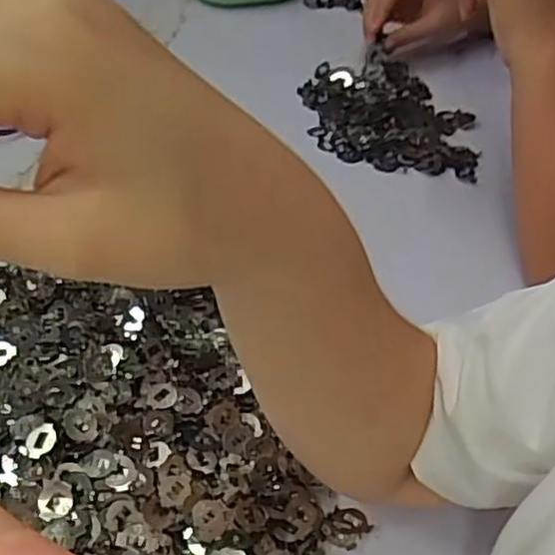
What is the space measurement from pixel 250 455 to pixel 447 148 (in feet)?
1.250

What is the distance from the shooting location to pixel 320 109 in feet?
2.305

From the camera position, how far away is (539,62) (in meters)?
0.519

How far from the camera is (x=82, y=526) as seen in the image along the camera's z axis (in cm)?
32.3

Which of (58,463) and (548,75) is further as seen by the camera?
(548,75)

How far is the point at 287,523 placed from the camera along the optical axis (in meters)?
0.356

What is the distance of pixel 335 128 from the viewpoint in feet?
2.218

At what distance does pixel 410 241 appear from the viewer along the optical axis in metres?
0.577

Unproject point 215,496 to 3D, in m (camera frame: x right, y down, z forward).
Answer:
(-0.033, 0.116, 0.354)

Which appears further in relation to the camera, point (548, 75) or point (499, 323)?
point (548, 75)

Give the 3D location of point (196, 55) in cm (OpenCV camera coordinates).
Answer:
(-9.0, -22.3, 79.7)

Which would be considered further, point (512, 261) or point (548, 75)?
point (512, 261)

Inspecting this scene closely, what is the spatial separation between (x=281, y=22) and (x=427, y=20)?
0.595 ft

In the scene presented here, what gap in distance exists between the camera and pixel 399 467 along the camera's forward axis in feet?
1.041

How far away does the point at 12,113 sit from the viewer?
0.147 metres

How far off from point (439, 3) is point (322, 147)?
18.4cm

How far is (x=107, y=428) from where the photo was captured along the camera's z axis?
1.192 ft

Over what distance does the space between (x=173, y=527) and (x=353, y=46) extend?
63.5 cm

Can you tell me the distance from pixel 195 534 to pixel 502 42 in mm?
385

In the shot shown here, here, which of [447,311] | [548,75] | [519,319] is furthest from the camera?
[447,311]

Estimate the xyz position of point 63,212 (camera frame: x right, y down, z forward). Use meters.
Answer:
(-0.049, -0.014, 0.162)

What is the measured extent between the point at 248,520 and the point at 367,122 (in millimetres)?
425

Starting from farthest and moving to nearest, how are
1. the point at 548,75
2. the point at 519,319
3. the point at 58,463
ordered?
the point at 548,75 > the point at 58,463 > the point at 519,319
